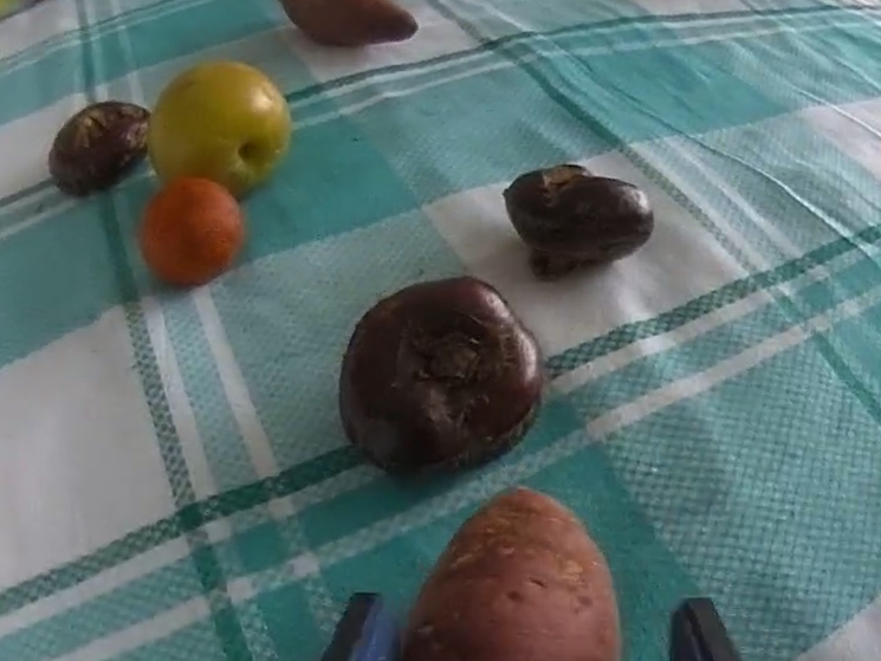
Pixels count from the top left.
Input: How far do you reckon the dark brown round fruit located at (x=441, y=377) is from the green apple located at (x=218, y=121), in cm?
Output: 12.2 cm.
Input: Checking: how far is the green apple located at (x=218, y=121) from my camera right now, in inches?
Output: 7.9 in.
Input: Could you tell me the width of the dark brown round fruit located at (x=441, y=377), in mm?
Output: 47 mm.
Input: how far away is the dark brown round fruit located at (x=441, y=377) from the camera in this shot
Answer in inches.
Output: 6.3 in.
